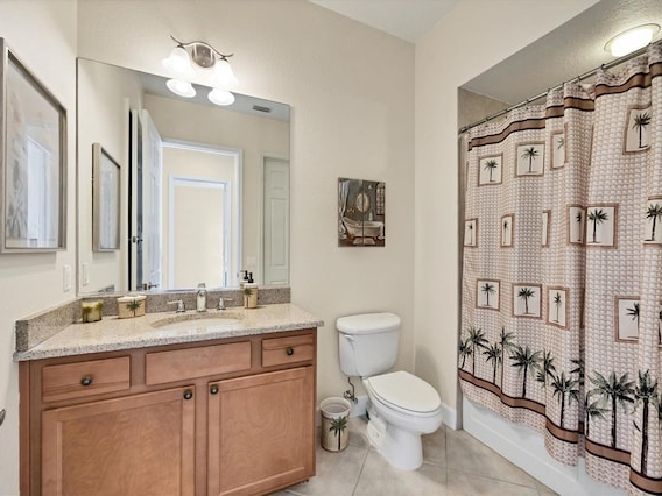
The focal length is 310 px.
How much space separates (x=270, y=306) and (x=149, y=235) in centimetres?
77

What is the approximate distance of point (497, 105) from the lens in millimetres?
2207

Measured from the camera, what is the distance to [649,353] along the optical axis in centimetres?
111

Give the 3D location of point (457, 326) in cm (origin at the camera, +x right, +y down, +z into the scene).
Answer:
(83, 51, 203)

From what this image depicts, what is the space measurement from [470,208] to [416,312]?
2.91ft

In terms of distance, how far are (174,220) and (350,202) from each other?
1083 millimetres

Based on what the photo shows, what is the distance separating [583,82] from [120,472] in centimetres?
262

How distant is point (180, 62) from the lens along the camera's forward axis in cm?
171

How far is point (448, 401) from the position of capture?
2.11 metres

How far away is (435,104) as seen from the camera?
2.21 metres

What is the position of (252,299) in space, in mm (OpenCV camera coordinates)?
(-454, 301, 1848)

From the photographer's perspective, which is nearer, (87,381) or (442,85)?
(87,381)

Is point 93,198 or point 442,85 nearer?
point 93,198

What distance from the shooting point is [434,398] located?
65.4 inches

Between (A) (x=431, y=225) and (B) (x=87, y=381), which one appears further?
(A) (x=431, y=225)

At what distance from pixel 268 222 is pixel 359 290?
78 cm

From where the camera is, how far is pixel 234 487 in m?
1.39

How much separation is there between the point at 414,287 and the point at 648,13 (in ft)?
6.09

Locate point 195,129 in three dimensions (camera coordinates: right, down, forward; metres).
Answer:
(-0.78, -0.68, 1.85)

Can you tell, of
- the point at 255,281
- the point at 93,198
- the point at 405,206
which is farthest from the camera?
the point at 405,206

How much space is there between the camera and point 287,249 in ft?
6.59

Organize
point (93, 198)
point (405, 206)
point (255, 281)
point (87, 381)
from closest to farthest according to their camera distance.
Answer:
1. point (87, 381)
2. point (93, 198)
3. point (255, 281)
4. point (405, 206)

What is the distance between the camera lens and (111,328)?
139 centimetres
